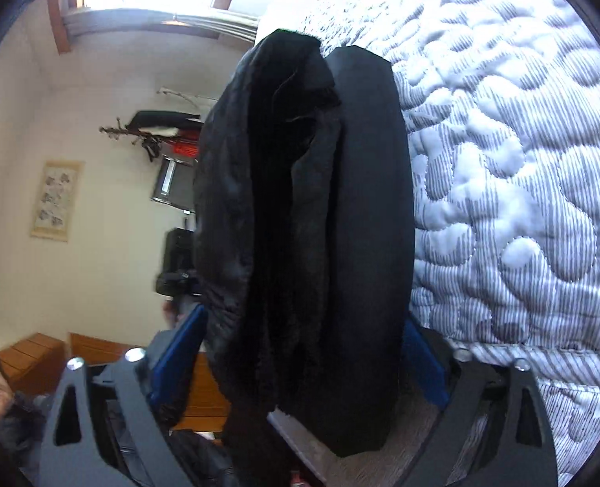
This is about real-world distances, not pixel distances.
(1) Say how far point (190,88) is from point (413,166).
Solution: ~9.9 feet
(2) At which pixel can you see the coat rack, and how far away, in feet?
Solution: (157,129), 6.0 feet
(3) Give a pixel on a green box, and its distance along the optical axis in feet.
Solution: I don't see any green box in this image.
